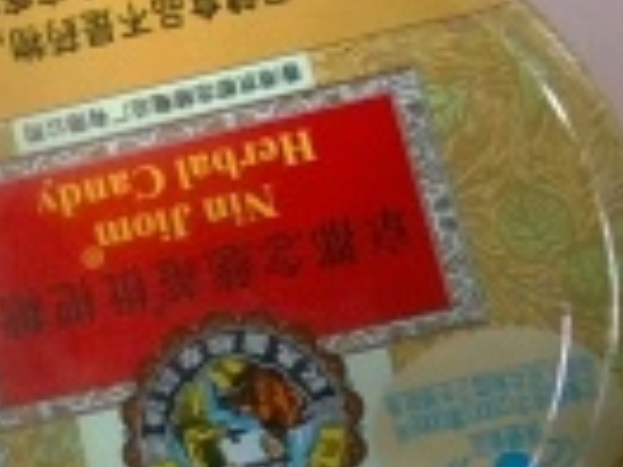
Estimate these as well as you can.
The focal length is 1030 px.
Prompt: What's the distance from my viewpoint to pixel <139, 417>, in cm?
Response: 7.7 centimetres

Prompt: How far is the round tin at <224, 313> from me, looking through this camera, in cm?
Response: 7.9 centimetres

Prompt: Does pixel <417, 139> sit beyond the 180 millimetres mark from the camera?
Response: no

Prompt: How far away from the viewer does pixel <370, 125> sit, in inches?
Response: 3.2 inches

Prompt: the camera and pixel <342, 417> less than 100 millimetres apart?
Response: yes

